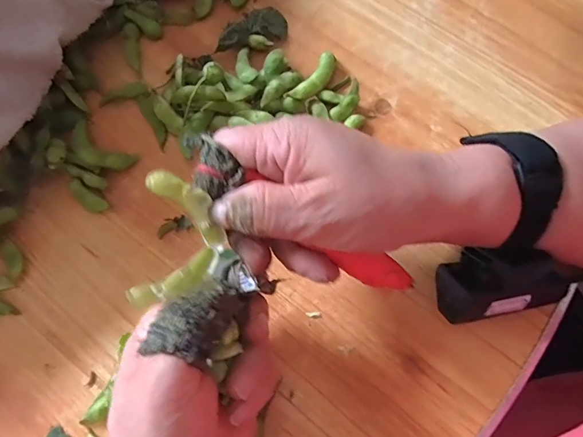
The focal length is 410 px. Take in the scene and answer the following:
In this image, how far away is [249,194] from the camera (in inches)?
7.10

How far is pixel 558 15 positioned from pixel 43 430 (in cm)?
47.4

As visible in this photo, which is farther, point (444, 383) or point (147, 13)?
point (147, 13)

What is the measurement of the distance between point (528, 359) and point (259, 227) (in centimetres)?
20.1

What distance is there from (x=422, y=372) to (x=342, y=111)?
18.5 cm

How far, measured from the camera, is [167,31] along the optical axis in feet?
1.064

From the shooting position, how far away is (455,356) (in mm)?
259

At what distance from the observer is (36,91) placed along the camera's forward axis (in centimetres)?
26.3

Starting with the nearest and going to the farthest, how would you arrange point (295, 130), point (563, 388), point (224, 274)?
point (295, 130), point (224, 274), point (563, 388)

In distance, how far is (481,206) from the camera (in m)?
0.194

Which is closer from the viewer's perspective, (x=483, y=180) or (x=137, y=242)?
(x=483, y=180)

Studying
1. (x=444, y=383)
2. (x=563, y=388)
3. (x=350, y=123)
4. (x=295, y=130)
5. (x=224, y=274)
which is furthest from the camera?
(x=563, y=388)

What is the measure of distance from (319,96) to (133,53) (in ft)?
0.485

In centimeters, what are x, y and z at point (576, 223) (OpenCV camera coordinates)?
(15.3, 0.3, 22.2)

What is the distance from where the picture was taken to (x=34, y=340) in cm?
26.1

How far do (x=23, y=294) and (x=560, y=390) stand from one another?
1.347 feet

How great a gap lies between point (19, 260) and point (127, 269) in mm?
73

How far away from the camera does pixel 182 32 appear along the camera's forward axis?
0.324 m

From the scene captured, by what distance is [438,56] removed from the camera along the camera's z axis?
32.1 centimetres

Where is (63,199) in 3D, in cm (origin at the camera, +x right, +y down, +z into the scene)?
(-15.8, -1.3, 28.5)

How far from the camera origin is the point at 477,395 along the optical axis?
253 mm

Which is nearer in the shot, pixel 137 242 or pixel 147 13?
pixel 137 242

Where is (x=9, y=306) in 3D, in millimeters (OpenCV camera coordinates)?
(-181, 57, 265)
